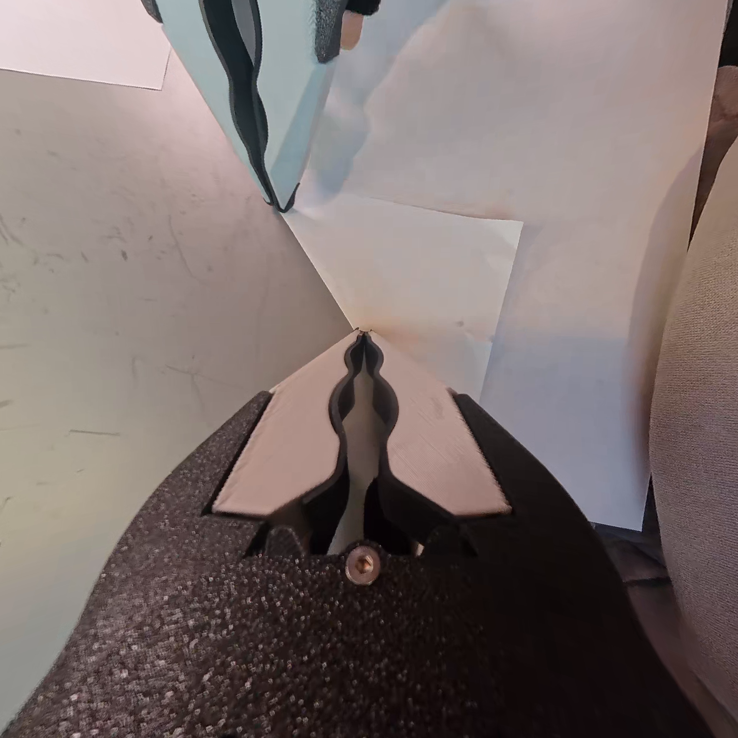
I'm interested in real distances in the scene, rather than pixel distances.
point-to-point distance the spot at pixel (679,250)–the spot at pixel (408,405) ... 6.4 inches.
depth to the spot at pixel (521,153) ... 6.1 inches.
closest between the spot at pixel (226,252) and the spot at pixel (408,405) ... The spot at pixel (408,405).
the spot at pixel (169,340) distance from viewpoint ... 6.3 inches.
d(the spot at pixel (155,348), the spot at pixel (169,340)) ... 0.3 inches.
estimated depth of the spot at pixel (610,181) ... 6.0 inches.
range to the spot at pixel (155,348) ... 6.3 inches.
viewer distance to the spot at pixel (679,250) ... 5.9 inches.
